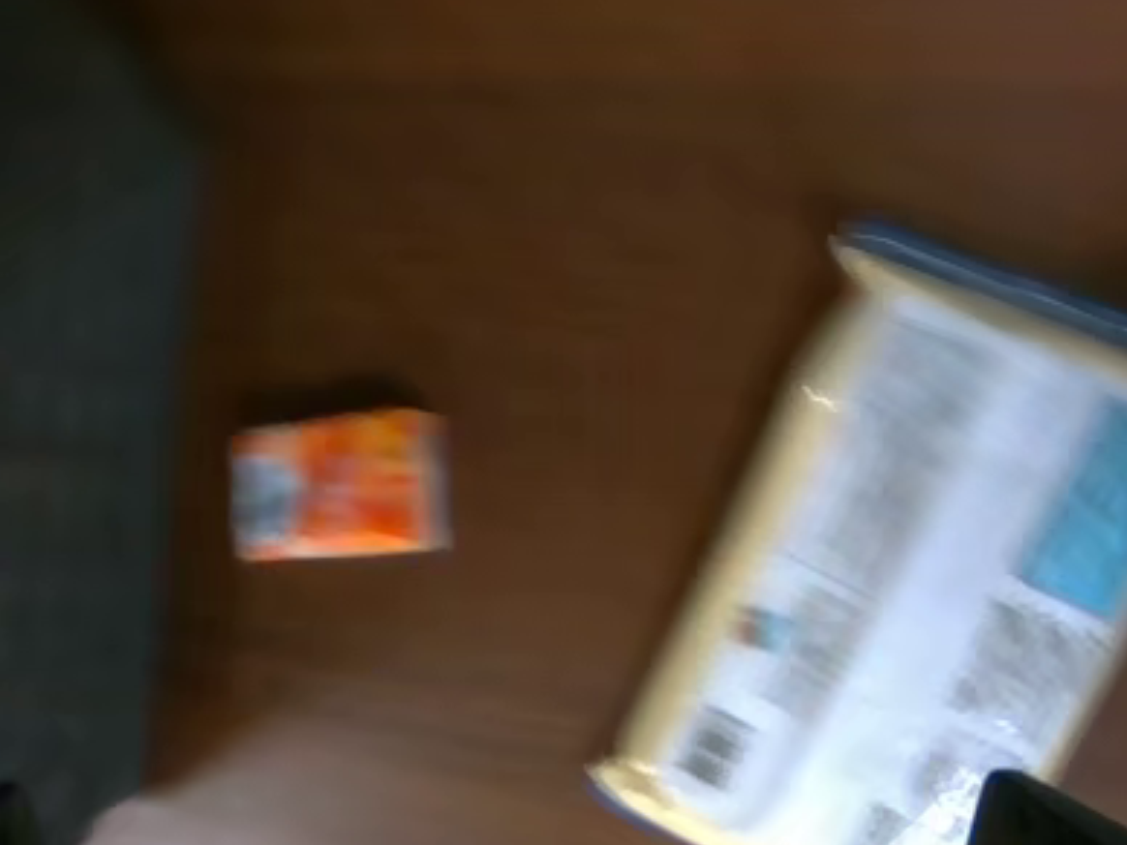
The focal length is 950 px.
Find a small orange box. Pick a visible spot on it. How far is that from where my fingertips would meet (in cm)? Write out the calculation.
Where the fingertips would meet: at (504, 829), depth ≈ 9.5 cm
Small orange box: at (341, 477), depth ≈ 35.7 cm
Ahead = object depth - fingertip depth = 35.7 - 9.5 = 26.2 cm
Right of the fingertips ≈ -6.4 cm
Down from the fingertips ≈ -4.0 cm
Straight-line distance = √(ahead² + right² + down²) = √(26.2² + (-6.4)² + (-4.0)²) = 27.3 cm
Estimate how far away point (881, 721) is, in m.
0.302
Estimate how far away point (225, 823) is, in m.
0.408
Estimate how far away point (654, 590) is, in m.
0.351
